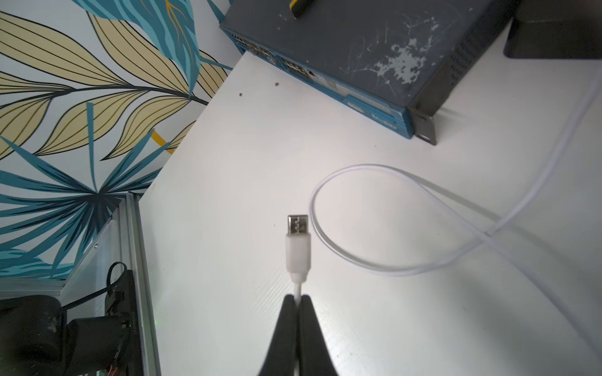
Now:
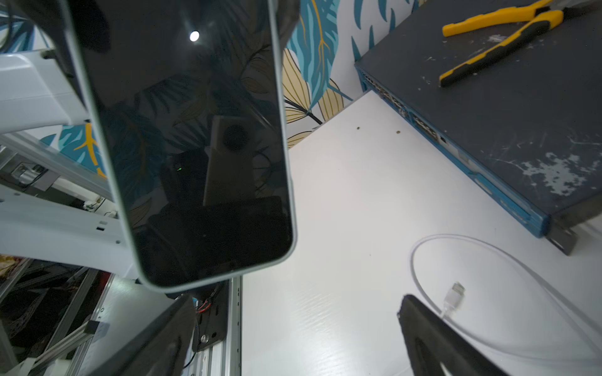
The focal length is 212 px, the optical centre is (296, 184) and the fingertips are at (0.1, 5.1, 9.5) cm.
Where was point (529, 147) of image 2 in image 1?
[376, 46]
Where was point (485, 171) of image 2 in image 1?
[350, 89]
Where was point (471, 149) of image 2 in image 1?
[331, 69]
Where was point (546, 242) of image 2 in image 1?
[417, 140]
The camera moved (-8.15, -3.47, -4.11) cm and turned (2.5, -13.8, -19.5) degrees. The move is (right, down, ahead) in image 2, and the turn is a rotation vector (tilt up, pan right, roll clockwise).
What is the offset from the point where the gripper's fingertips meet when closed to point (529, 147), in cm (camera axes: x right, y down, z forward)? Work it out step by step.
Same point in image 1: (376, 46)
Lens distortion: small, but non-square pixels can throw off triangulation
Estimated depth ≈ 20.8 cm
Right of the camera ≈ 23.0 cm
Down from the camera ≈ -3.5 cm
From the fingertips = (right, down, depth) - fingertips = (23.0, -3.5, 20.8) - (0.1, 5.1, 9.5) = (22.9, -8.6, 11.3) cm
Is that point where the fingertips would close? no
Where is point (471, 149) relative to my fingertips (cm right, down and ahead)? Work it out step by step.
Same point in image 1: (331, 69)
Lens distortion: small, but non-square pixels can throw off triangulation
Estimated depth ≈ 24.0 cm
Right of the camera ≈ 20.0 cm
Down from the camera ≈ -3.8 cm
From the fingertips = (right, down, depth) - fingertips = (20.0, -3.8, 24.0) - (0.1, 5.1, 9.5) = (19.9, -8.9, 14.5) cm
Is that point where the fingertips would close? no
